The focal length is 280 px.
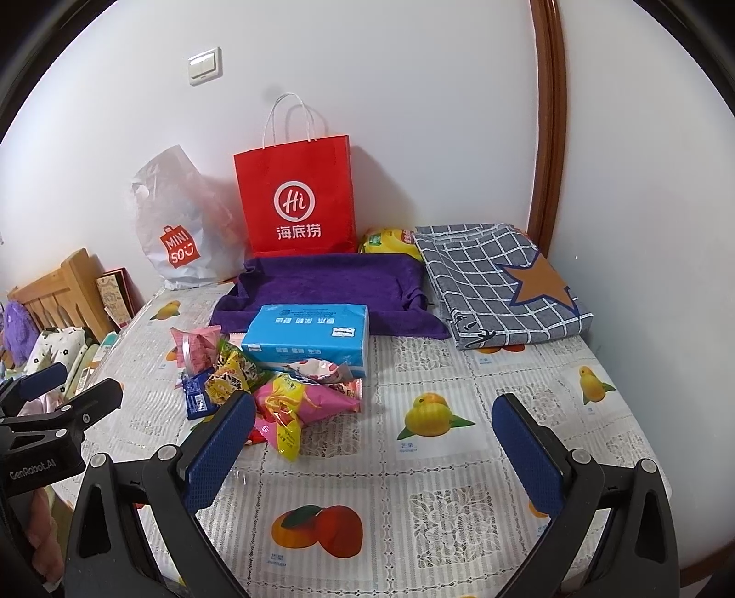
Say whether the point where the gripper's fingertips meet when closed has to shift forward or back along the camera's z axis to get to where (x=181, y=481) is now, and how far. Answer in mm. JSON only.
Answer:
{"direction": "back", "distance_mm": 76}

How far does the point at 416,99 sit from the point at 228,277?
1.901 feet

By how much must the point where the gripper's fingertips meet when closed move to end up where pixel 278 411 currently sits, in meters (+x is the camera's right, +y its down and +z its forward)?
(-0.091, 0.057, 0.119)

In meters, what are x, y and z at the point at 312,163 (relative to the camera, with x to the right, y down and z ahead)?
(-0.112, -0.276, 0.465)

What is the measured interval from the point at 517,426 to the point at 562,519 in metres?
0.04

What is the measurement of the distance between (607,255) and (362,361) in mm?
520

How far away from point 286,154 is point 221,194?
0.24 m

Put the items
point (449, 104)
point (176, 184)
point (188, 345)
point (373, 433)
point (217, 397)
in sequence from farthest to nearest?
1. point (449, 104)
2. point (176, 184)
3. point (188, 345)
4. point (373, 433)
5. point (217, 397)

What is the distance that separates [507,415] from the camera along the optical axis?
9.1cm

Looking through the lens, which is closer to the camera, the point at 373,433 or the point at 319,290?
the point at 373,433

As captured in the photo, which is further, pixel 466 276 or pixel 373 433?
pixel 466 276

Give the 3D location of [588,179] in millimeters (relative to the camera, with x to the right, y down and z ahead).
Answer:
(463, -288, 428)

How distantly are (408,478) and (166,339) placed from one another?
18.17 inches

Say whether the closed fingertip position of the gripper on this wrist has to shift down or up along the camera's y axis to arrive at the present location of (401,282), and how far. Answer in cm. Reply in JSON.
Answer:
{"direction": "up", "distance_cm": 9.4}

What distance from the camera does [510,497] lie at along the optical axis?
20.7 cm

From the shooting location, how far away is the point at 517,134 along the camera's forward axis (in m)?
0.52

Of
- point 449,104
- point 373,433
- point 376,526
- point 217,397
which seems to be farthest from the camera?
point 449,104

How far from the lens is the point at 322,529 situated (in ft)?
0.65

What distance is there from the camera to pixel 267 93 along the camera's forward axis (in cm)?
45.4

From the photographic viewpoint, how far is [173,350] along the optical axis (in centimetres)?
39.2

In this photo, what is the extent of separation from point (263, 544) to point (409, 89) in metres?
0.77

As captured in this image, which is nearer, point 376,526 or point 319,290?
point 376,526

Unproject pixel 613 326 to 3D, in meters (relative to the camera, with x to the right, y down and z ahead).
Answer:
(0.476, 0.027, 0.412)

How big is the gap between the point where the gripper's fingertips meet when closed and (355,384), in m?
0.20

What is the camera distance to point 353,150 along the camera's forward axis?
21.91 inches

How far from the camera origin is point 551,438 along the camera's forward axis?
0.07 meters

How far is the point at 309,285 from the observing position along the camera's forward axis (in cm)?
53.3
